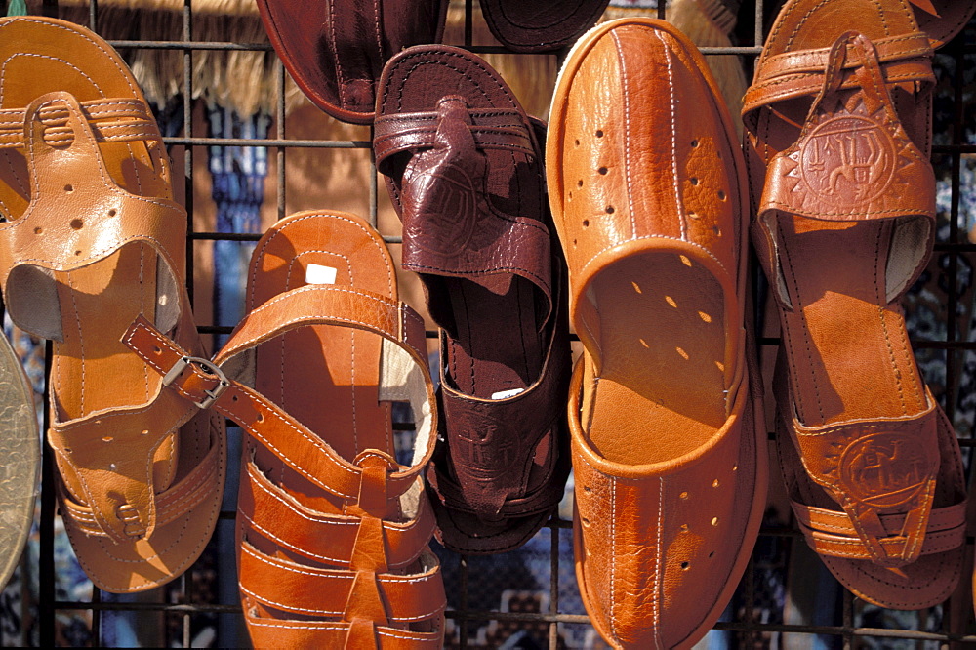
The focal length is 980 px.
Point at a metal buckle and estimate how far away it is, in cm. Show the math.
Position in the image: (207, 370)
Edge pixels: (173, 365), (225, 389)
Span in the image = √((225 − 173)² + (389 − 365)²) = 57 px
True span ≈ 3.2 cm
Depth = focal length × true span ÷ span in the image = 980 × 3.2 ÷ 57 = 55.0 cm
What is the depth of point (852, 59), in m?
0.516
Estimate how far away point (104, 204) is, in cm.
53.9
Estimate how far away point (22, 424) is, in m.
0.556
